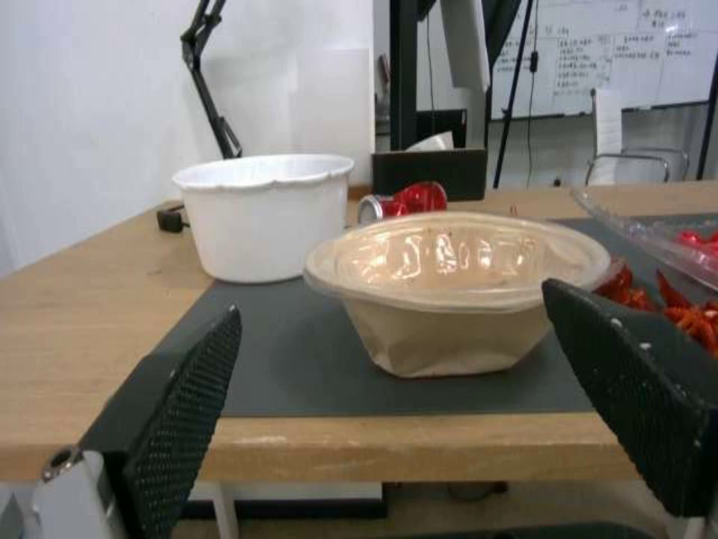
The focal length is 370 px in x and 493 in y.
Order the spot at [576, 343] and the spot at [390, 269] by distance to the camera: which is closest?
The spot at [576, 343].
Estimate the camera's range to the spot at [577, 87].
242.5 cm.
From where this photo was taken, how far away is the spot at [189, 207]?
41.4 cm.
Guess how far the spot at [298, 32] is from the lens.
75.7 cm.
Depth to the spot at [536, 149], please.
273.5 cm.
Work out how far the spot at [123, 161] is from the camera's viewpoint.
82.7 cm.
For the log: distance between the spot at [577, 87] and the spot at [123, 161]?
267.1 cm.
